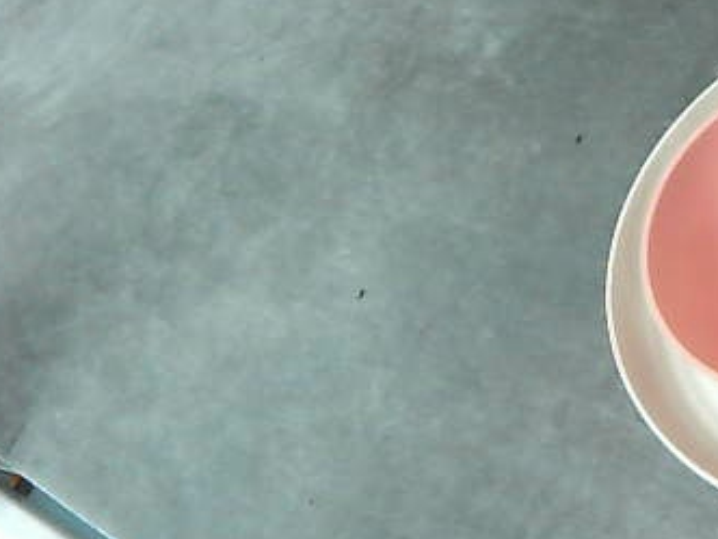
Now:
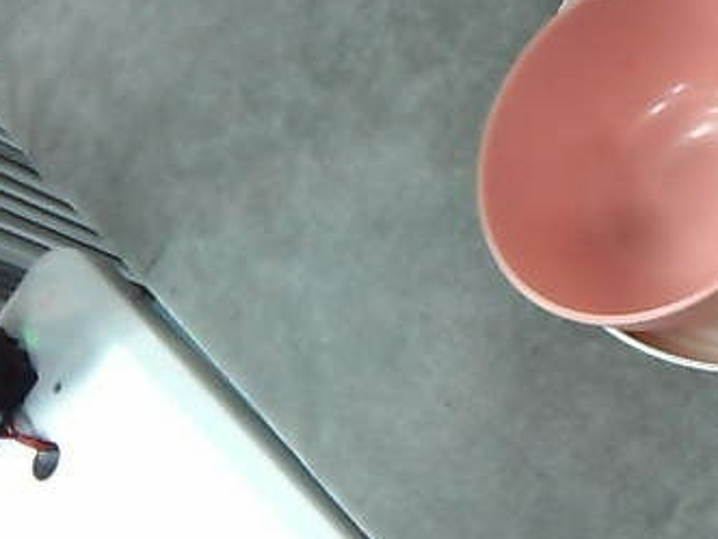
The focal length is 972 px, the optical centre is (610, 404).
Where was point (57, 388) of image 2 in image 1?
out of view
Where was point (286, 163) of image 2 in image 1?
[138, 329]
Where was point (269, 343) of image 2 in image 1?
[134, 487]
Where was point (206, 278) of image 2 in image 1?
[67, 443]
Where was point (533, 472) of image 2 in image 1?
out of view
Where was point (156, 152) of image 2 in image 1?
[10, 344]
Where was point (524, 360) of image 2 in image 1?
[376, 448]
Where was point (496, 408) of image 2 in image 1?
[356, 494]
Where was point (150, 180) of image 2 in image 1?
[5, 370]
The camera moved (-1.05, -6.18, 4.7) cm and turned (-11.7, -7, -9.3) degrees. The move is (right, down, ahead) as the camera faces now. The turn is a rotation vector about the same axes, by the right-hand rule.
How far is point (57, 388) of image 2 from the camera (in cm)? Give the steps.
In image 1: out of view, so can't triangulate
Depth ≈ 48.6 cm
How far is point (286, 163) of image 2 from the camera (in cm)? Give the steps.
In image 1: (138, 329)
Lens distortion: small
Corrected for the turn = (138, 329) rotated by (11.7, 7, 9.3) degrees = (294, 66)
Parallax in y = 66 - 163 = -97 px
Pixels from centre = 66 - 404 = -338 px
Depth = (focal length * move down - pixels from centre * move ahead) / parallax = (972 * (-6.18) - (-338) * 4.7) / (-97) = (-6006.96 - (-1588.6)) / (-97) = -4418.36 / (-97) = 45.6 cm
